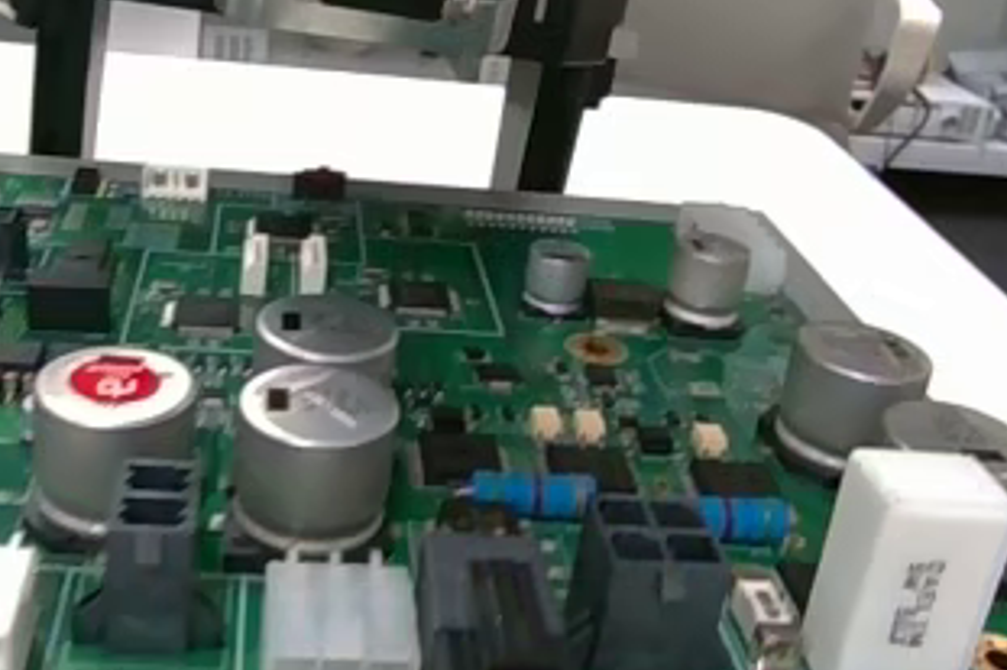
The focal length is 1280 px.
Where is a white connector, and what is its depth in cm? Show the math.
Position in the image: (335, 655)
Opposite edges: (263, 644), (416, 644)
Apparent size = 416 - 263 = 153 px
Physical size ~ 1.4 cm
Distance = focal length * physical size / apparent size = 1280 * 1.4 / 153 = 11.7 cm
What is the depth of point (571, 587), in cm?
13.6
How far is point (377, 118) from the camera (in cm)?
76.9
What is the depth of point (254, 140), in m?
0.705
